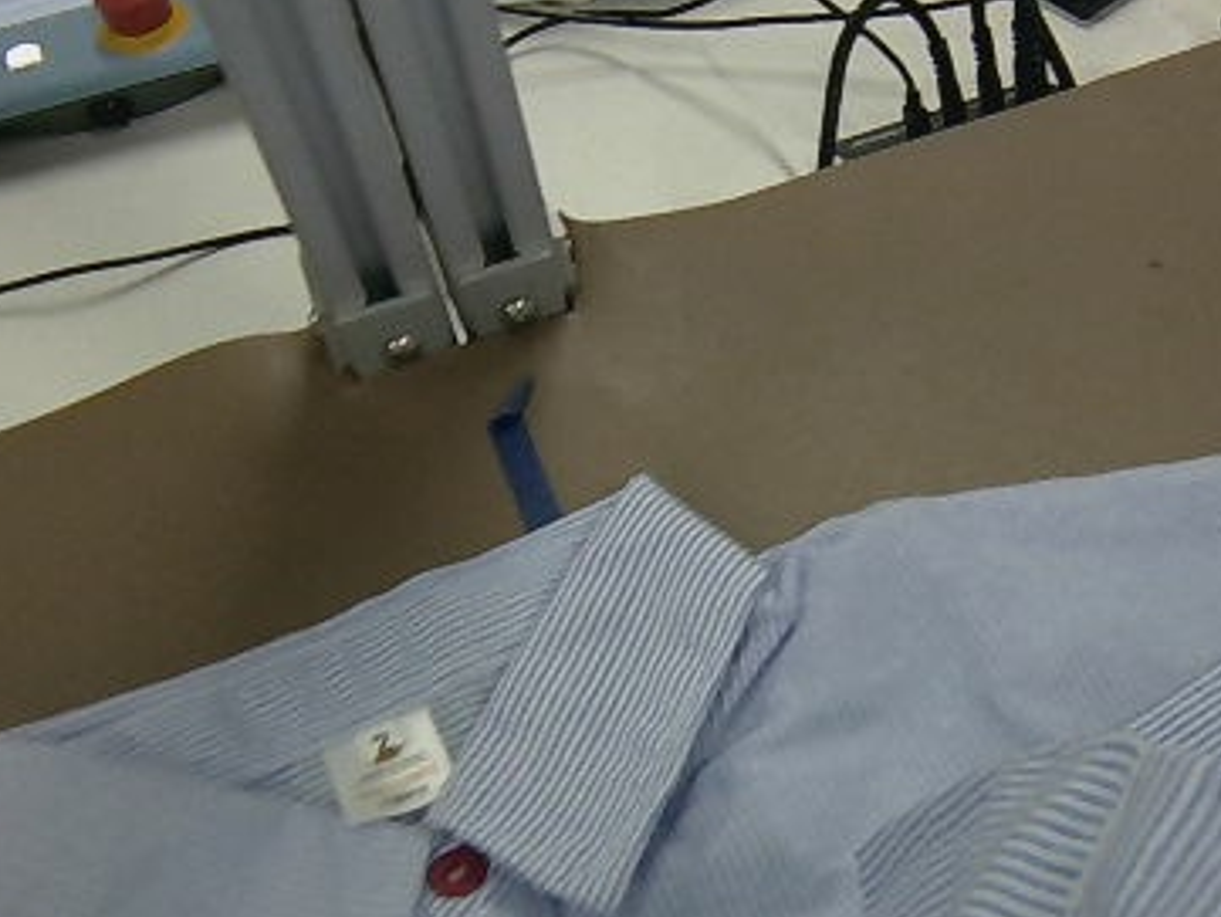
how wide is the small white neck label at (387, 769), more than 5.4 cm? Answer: no
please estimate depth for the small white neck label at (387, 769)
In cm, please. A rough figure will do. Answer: 35 cm
